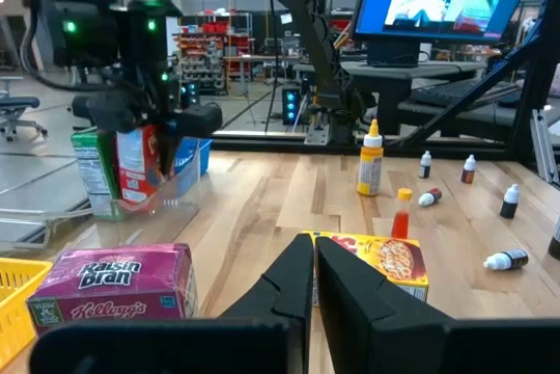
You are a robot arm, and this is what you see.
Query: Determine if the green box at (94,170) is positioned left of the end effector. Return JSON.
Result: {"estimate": true}
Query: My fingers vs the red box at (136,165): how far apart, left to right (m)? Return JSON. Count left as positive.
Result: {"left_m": 0.205}
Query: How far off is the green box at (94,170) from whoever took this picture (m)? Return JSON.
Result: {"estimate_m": 0.453}
